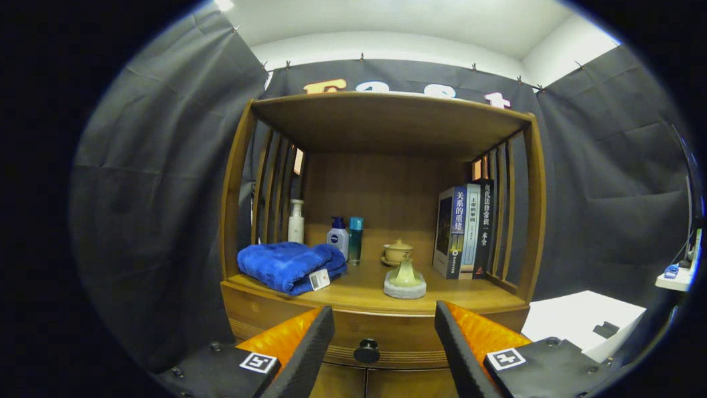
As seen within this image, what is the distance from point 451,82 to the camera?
1.08 m

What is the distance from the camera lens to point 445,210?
1.706ft

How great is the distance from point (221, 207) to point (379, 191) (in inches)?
17.87

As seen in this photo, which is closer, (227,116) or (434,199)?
(434,199)

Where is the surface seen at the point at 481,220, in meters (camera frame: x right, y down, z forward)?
(0.284, 0.051, 0.429)

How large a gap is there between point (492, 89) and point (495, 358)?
157.9 centimetres

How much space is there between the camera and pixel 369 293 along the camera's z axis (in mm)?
342

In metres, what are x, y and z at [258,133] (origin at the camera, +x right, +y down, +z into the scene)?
(-0.573, -0.449, 1.164)

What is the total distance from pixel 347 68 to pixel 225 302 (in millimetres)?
1497

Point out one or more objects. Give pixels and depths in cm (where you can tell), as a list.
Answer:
- round black knob (367, 351)
- countertop (379, 292): 35.0 cm
- white pump bottle (296, 221): 58.9 cm
- grey stand (406, 292): 31.5 cm
- lidded cup (396, 251): 54.3 cm
- white table (580, 317)

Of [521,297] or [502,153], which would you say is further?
[502,153]

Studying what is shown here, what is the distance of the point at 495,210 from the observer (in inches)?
16.70

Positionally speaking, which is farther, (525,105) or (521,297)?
(525,105)

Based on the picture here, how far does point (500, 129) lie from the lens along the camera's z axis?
13.88 inches

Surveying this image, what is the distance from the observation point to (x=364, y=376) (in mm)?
239

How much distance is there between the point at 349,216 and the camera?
67.1 centimetres

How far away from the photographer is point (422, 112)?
1.202 ft

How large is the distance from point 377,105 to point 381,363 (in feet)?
1.64
